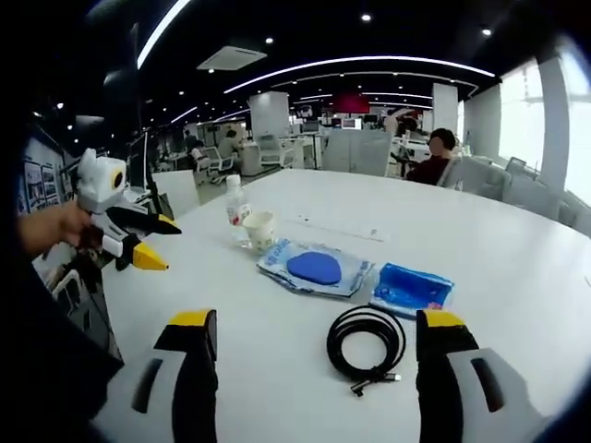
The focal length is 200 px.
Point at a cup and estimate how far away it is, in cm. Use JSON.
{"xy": [259, 223], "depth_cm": 42.6}
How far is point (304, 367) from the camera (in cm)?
21.6
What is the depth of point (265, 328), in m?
0.278
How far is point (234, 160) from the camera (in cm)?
399.0
